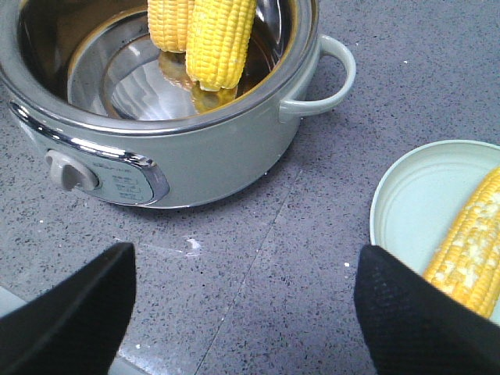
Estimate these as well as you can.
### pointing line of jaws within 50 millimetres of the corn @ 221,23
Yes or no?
no

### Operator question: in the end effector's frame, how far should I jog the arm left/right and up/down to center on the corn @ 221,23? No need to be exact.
22 millimetres left, 73 millimetres up

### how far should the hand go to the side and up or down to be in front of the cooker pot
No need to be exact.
78 millimetres left, 12 millimetres up

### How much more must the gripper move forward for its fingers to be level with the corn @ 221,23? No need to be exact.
about 225 millimetres

